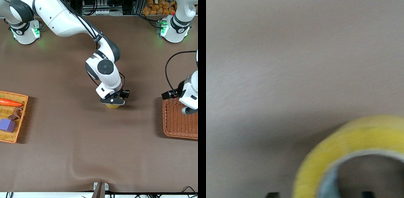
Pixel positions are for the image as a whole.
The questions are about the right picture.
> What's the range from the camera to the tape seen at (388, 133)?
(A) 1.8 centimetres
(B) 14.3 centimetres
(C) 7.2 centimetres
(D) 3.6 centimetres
B
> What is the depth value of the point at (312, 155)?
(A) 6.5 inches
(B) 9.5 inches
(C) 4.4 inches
A
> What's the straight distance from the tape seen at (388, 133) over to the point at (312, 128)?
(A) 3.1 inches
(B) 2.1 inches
A
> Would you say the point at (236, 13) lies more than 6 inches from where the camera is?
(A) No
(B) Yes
B
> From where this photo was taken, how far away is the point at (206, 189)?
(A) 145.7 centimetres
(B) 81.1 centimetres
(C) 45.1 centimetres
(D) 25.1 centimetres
D
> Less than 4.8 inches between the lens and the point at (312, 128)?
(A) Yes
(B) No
B
